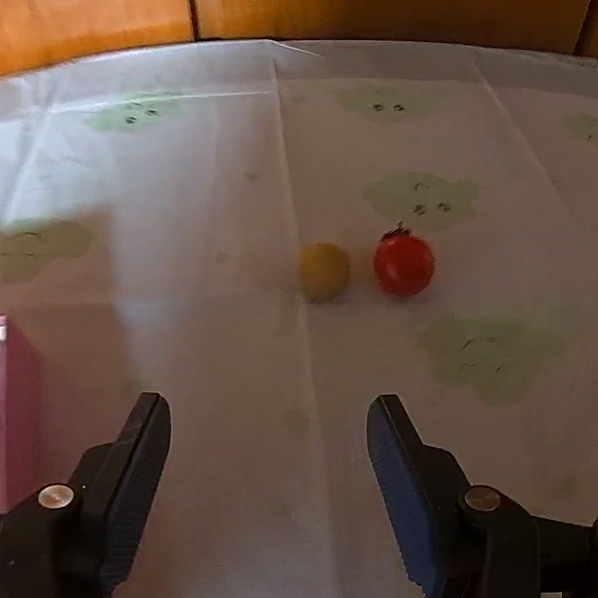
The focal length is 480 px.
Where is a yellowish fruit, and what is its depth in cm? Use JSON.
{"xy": [322, 271], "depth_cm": 20.4}
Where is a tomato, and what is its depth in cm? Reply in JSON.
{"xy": [403, 265], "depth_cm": 20.3}
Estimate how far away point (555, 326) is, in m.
0.20
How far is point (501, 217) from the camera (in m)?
0.24
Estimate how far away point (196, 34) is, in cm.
37.3
